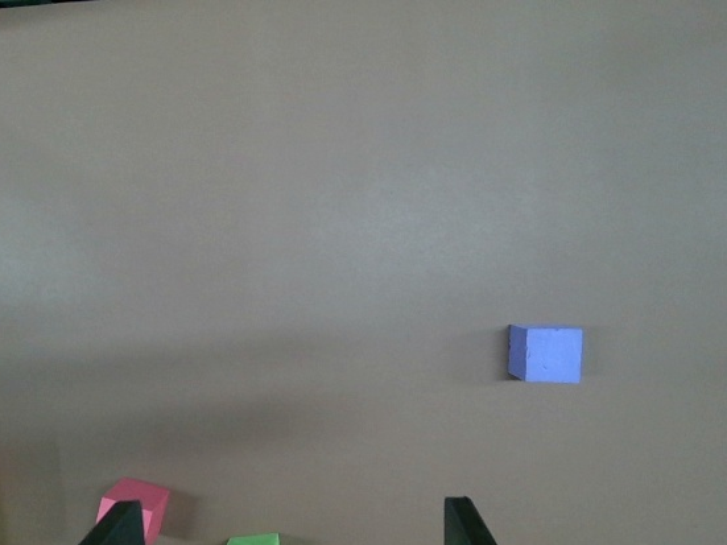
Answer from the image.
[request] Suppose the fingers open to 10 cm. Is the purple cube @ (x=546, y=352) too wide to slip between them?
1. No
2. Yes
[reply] 1
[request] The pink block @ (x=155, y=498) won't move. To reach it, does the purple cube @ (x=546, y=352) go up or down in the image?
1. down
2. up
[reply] 1
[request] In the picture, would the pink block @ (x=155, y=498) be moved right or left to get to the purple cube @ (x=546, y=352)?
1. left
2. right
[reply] 2
